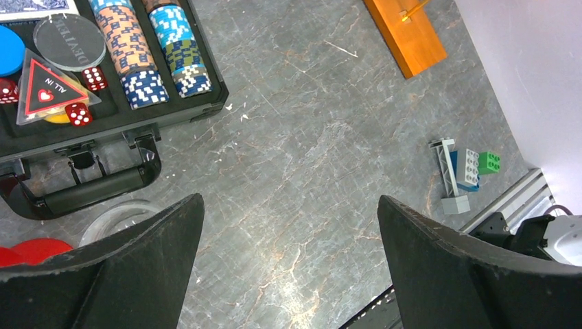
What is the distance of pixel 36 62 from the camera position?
0.905 ft

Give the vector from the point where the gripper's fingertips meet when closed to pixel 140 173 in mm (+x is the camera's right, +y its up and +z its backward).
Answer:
(-171, 9, -180)

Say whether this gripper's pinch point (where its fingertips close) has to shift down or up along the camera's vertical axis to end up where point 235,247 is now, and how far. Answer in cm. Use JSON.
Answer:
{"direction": "down", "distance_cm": 8.7}

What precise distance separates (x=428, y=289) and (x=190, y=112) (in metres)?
0.307

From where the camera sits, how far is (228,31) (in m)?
0.428

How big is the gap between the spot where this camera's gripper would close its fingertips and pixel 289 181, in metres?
0.280

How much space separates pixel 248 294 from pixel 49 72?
32.5 centimetres

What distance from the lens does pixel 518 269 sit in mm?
61

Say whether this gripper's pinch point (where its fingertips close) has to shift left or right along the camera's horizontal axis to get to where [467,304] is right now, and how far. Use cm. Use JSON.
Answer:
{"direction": "right", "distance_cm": 4.5}

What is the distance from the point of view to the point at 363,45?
0.532m

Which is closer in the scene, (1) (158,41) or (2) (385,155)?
(1) (158,41)

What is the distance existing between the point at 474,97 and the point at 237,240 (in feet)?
1.927

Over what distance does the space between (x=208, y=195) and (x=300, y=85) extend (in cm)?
21.9

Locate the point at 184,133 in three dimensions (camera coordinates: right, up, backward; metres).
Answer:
(-0.143, 0.041, -0.380)

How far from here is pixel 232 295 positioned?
371 millimetres

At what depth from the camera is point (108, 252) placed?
0.259 ft

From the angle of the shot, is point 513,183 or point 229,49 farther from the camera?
point 513,183

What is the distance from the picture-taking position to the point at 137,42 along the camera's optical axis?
0.310 metres

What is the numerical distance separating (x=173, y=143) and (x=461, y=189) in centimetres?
51.5

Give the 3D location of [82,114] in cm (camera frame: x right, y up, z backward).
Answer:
(-20.5, 4.9, -28.3)

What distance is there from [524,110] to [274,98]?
0.604 m

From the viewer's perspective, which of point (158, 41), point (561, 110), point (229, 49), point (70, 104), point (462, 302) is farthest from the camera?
point (561, 110)

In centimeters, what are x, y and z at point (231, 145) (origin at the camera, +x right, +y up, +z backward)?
(-8.7, 2.7, -40.3)

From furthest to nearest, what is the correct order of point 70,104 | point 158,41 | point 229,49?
point 229,49 > point 158,41 > point 70,104

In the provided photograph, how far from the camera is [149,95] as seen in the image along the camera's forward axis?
306 millimetres

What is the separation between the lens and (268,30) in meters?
0.456

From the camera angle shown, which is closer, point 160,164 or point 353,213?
point 160,164
